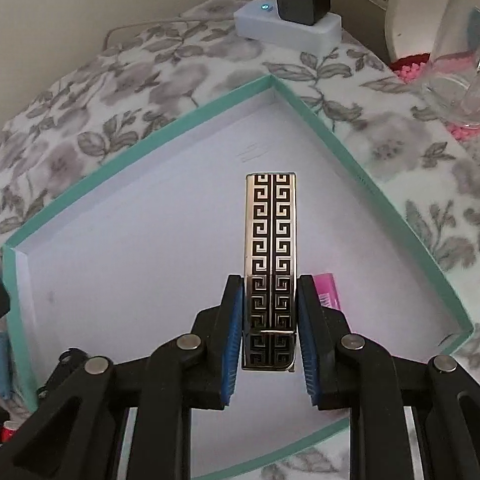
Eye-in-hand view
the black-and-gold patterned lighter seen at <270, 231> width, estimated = 2.0 cm
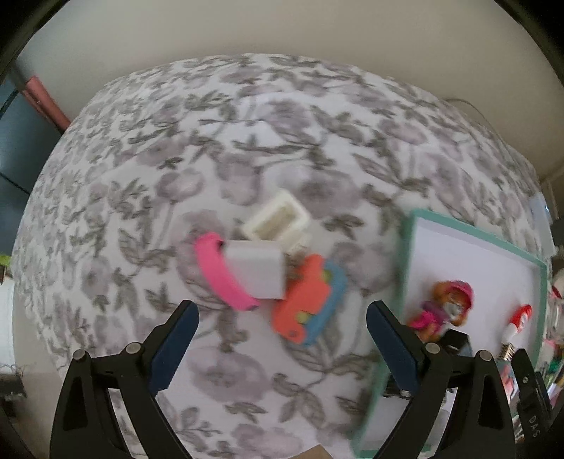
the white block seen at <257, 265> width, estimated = 3.8 cm
